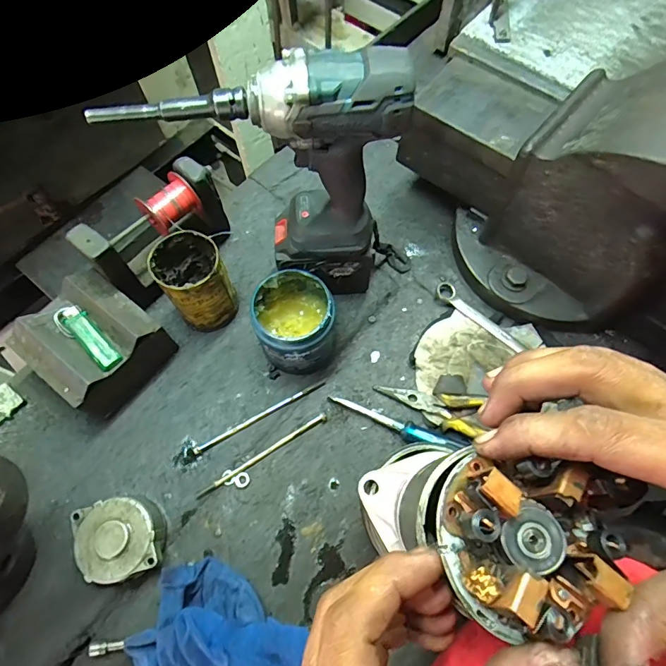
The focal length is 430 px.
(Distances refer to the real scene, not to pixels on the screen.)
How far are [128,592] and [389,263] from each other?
491mm

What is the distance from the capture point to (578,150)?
0.387 metres

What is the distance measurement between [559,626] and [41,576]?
507 millimetres

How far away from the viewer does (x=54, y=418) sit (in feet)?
1.679

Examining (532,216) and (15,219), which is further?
(15,219)

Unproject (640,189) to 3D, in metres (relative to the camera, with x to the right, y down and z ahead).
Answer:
(0.253, -0.118, 0.354)

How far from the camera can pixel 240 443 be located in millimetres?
507

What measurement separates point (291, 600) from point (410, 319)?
349 mm

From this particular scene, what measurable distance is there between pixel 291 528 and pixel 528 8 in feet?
3.020

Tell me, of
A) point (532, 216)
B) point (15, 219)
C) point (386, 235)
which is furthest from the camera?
point (15, 219)

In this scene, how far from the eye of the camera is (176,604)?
409mm

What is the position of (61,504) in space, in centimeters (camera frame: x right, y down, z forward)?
(-30.2, 19.0, 47.9)

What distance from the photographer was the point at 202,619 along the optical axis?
39.3 centimetres

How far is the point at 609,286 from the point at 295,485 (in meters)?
0.414

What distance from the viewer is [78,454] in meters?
0.500

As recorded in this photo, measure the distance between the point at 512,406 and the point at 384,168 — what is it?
56.0cm

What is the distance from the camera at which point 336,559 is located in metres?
0.460

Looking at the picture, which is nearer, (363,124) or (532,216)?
(363,124)

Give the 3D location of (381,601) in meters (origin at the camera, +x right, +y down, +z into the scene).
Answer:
(0.018, 0.099, 0.159)

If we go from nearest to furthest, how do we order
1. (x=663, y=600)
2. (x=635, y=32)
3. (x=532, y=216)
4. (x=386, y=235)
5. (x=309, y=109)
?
1. (x=663, y=600)
2. (x=309, y=109)
3. (x=532, y=216)
4. (x=386, y=235)
5. (x=635, y=32)

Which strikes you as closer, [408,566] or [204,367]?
[408,566]

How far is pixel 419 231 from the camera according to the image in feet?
2.031

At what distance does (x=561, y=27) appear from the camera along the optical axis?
2.421 ft
